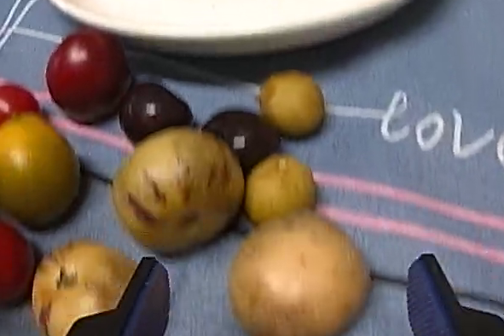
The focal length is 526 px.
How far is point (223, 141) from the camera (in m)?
0.195
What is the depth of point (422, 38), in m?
0.251
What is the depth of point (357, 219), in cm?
19.0
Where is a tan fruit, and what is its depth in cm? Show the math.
Position in the image: (298, 280)
Edges: (229, 304), (363, 261)
Size in the image = √((363 - 229)² + (304 - 261)²) = 141 px
Physical size ≈ 4.4 cm
Depth = focal length × physical size / size in the image = 526 × 4.4 / 141 = 16.4 cm
